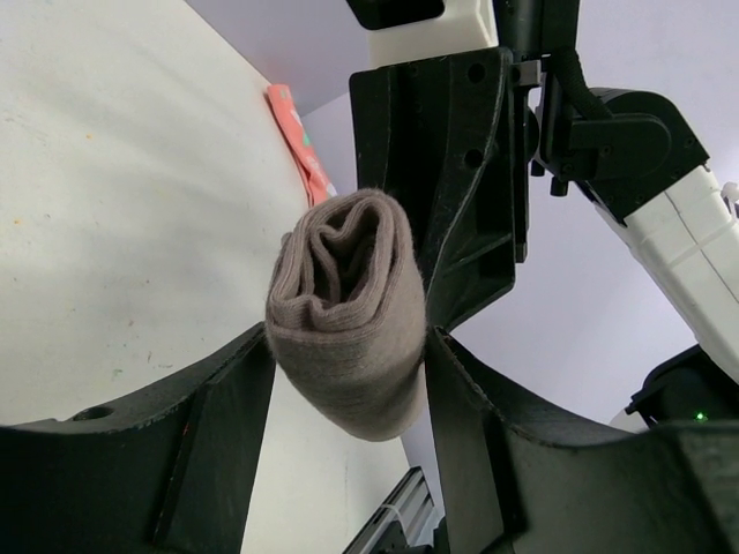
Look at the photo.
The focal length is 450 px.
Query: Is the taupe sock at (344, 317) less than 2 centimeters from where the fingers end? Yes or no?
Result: No.
